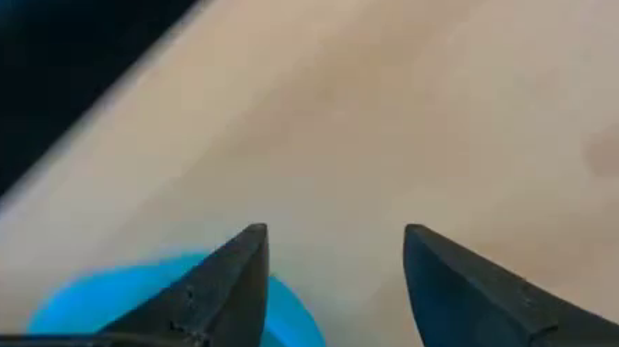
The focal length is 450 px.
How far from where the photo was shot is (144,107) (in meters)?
0.184

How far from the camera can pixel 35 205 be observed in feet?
0.663

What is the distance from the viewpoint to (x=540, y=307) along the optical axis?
0.218 ft

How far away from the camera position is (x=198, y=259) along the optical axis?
18.9cm

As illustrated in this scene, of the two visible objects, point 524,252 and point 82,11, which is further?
point 82,11

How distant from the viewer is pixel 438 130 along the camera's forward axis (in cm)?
16.5

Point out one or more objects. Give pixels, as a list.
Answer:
- small blue bowl [99, 303]

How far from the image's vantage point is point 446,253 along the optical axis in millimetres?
87

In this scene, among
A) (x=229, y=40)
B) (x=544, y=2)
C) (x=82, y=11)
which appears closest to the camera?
(x=544, y=2)

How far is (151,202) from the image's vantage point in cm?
19.1

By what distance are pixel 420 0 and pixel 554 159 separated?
73 mm

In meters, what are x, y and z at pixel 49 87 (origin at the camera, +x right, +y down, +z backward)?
(-0.142, -0.047, -0.237)

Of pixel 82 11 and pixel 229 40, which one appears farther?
pixel 82 11

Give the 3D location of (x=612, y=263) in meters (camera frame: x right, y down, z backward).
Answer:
(0.108, 0.032, -0.162)

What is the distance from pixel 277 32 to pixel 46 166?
0.403 ft

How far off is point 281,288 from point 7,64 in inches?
7.72

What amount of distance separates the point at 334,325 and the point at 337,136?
0.079 meters

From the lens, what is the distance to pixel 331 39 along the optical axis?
16.5 cm
